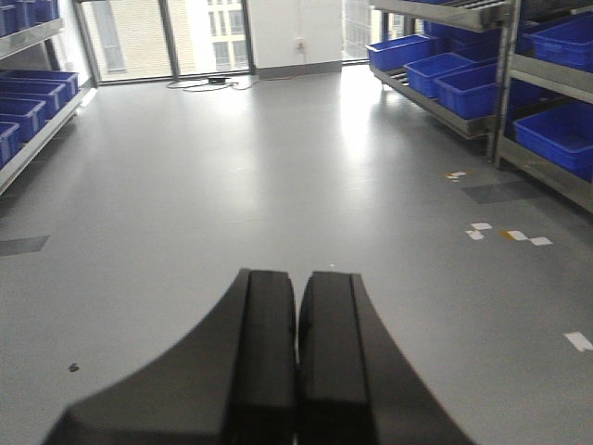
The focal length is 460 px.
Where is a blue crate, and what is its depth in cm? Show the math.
Pixel: (390, 55)
Edges: (370, 59), (434, 44)
Span in the image = √((434 − 370)² + (59 − 44)²) = 66 px
Physical span ≈ 49.8 cm
Distance = focal length × physical span / span in the image = 460 × 49.8 / 66 = 347.1 cm
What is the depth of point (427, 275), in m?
1.581
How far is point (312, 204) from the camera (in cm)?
208.7
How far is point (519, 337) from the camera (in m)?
1.307
